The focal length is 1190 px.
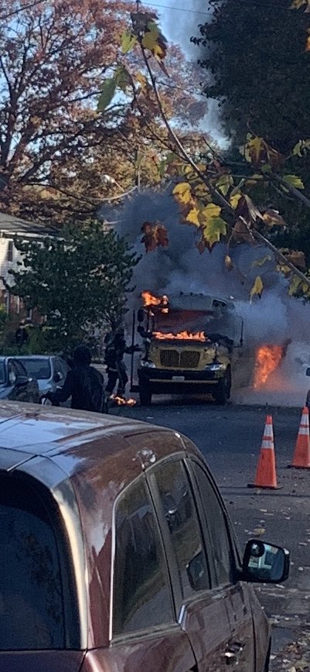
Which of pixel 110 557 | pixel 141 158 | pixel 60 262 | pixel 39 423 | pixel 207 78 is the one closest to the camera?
pixel 110 557

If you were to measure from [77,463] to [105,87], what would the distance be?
3.08m

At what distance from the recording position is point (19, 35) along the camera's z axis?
4828cm

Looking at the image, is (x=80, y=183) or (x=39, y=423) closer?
(x=39, y=423)

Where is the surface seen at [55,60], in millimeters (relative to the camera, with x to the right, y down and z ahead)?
(-4072, -11222, 48688)

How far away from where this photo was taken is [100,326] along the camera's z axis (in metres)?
34.5

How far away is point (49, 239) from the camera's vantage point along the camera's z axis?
34.1 meters

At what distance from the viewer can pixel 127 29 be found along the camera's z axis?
5.96 meters

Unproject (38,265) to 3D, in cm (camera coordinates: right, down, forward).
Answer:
(-322, -195, 3294)

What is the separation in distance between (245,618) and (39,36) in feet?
152

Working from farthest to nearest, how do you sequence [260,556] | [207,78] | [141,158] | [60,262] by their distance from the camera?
[207,78], [60,262], [141,158], [260,556]

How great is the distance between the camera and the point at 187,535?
3.77 metres

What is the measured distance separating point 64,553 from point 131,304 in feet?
110

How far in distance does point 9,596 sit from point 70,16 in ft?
157

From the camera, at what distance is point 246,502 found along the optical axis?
13.0 metres

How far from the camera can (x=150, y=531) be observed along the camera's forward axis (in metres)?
3.29

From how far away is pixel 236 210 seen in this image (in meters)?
5.96

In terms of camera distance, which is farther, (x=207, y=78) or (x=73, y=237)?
(x=207, y=78)

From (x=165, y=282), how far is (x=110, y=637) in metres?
35.0

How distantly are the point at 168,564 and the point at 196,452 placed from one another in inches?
32.8

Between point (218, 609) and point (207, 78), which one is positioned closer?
point (218, 609)

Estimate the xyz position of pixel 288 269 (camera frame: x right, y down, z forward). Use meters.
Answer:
(0.72, -0.36, 6.43)

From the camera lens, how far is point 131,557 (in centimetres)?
308
